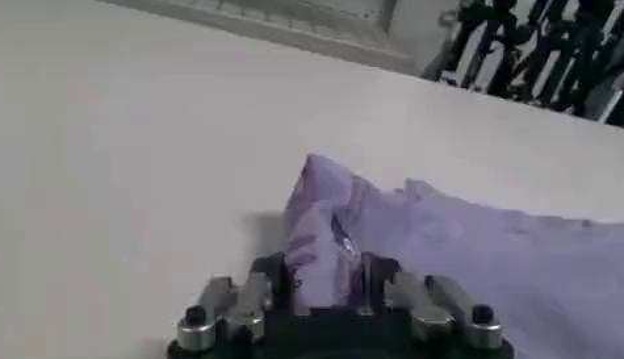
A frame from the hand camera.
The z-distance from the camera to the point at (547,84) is 128.2 cm.
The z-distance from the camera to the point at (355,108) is 48.2 cm.
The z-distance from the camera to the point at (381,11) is 132.9 cm.
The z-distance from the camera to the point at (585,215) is 40.8 cm.
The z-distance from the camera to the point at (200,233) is 24.7 cm.
